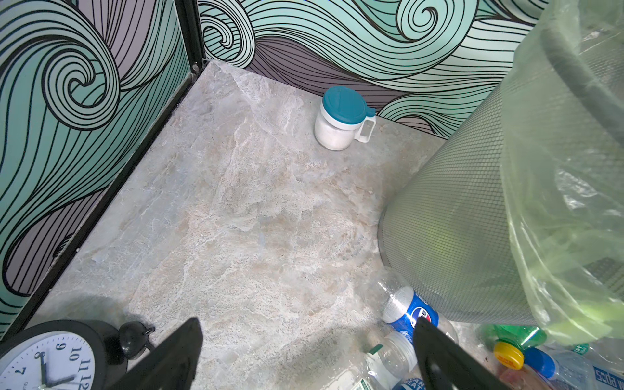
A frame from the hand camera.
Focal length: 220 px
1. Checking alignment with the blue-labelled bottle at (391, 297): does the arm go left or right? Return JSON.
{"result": "right"}
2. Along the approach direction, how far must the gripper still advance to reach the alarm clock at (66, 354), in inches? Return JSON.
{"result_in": 2.7}
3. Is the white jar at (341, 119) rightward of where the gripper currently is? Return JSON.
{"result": true}
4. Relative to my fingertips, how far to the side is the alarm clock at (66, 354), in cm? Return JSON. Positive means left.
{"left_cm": 23.2}
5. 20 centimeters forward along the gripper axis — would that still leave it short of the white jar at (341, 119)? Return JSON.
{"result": true}
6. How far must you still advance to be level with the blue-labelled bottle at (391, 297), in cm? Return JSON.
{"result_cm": 13.8}
